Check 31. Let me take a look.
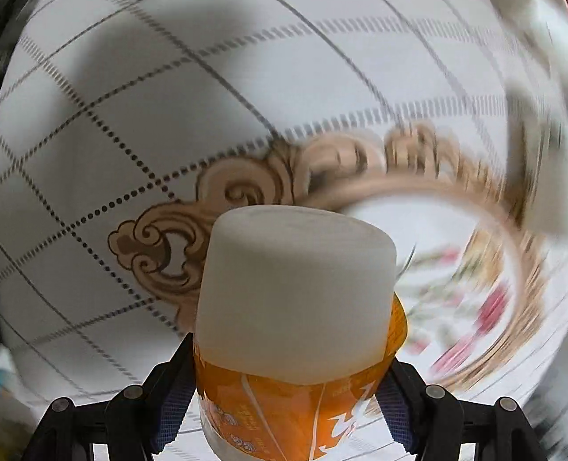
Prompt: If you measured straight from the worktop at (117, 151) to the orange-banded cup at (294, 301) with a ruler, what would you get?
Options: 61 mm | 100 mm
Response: 100 mm

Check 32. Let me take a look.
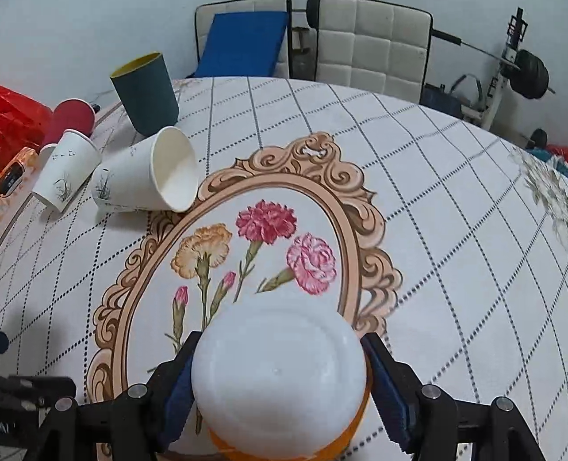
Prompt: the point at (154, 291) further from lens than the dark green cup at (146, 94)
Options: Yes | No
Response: No

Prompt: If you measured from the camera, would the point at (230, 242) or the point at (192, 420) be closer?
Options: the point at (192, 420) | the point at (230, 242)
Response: the point at (192, 420)

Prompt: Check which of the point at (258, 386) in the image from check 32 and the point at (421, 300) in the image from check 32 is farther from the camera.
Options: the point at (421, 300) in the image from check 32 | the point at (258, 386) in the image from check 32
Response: the point at (421, 300) in the image from check 32

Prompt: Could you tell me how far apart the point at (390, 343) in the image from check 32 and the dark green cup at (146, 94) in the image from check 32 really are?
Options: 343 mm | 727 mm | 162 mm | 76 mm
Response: 343 mm

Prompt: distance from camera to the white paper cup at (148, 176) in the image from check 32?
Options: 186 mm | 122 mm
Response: 186 mm

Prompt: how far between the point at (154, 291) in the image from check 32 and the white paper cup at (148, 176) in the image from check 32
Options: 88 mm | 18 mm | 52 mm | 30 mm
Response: 88 mm

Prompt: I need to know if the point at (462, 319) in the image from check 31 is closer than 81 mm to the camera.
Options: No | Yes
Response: No

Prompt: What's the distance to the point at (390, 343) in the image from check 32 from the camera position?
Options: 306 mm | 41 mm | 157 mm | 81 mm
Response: 157 mm

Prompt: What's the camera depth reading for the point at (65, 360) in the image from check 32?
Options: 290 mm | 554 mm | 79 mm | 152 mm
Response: 152 mm

